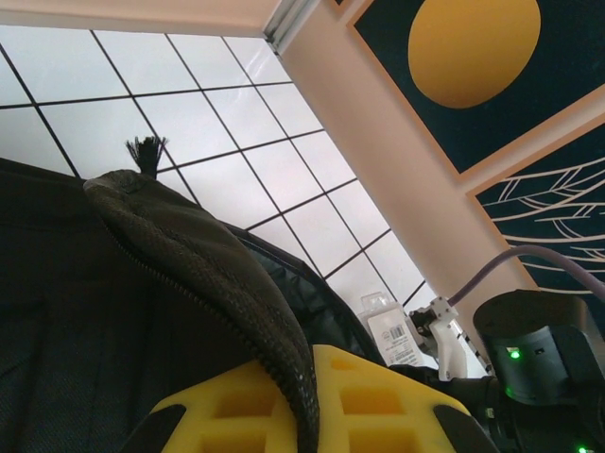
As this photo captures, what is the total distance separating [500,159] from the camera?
0.56 m

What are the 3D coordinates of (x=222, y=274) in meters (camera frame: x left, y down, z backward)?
(0.015, 0.009, -0.072)

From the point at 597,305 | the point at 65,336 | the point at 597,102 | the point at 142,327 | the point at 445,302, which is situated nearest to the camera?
the point at 65,336

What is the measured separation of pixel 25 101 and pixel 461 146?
0.57 meters

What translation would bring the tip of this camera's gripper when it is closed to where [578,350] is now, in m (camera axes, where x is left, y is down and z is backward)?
(-0.168, 0.040, -0.132)

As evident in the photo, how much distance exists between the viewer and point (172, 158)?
42.4cm

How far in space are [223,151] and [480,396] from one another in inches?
14.94

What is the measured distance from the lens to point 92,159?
1.207ft

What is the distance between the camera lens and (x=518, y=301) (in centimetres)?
26.5

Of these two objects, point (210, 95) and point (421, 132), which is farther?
point (421, 132)

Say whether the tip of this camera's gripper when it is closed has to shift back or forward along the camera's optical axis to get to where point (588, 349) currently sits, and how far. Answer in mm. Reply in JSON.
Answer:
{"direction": "forward", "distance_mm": 128}

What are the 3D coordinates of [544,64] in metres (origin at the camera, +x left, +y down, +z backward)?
(-0.322, -0.217, -0.489)

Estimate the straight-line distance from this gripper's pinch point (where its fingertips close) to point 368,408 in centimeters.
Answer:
2.4

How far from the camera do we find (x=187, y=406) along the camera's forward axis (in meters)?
0.06

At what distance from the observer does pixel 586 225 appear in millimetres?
519

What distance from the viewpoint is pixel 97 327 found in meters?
0.31

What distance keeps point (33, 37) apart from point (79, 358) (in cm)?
33.6

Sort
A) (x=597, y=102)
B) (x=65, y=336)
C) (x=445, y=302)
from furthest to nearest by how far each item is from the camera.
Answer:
(x=597, y=102), (x=445, y=302), (x=65, y=336)

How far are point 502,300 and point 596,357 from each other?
0.212 feet

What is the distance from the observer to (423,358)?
0.52 m

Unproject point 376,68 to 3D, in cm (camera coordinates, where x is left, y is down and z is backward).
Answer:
(-12.8, -27.1, -62.7)

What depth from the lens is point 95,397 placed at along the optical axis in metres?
0.29

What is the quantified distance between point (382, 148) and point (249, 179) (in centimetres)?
29.3

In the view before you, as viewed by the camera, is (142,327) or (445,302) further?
(445,302)

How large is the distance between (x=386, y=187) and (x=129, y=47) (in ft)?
1.50

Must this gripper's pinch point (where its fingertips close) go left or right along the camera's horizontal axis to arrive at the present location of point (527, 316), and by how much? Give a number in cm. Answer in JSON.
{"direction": "right", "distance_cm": 14.9}

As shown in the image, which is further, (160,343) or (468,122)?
(468,122)
